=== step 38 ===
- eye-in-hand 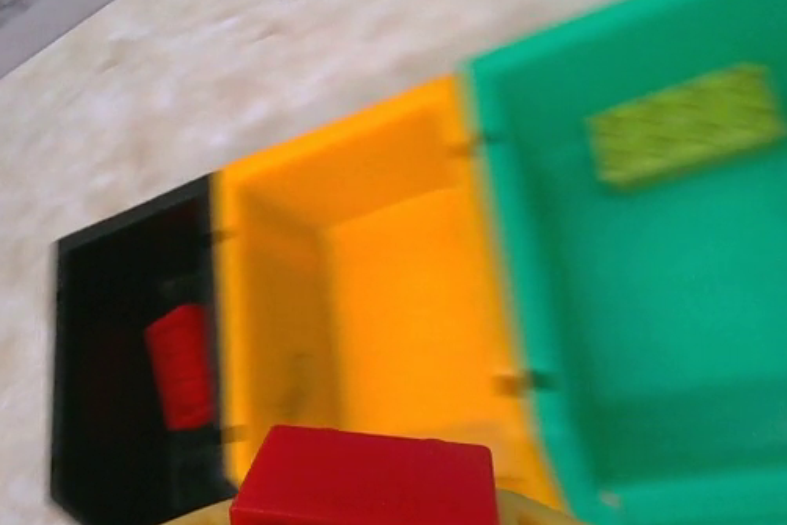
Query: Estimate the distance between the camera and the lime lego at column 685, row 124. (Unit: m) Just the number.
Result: 0.241
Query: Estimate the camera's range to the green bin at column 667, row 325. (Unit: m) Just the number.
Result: 0.249
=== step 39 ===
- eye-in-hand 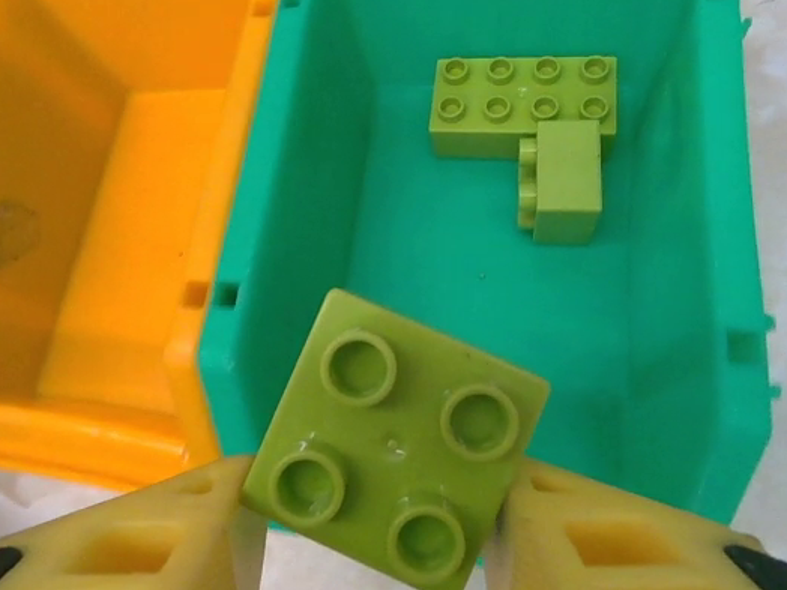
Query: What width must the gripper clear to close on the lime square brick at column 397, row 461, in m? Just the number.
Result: 0.032
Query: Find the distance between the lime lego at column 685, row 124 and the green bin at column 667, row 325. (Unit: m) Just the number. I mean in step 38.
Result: 0.080
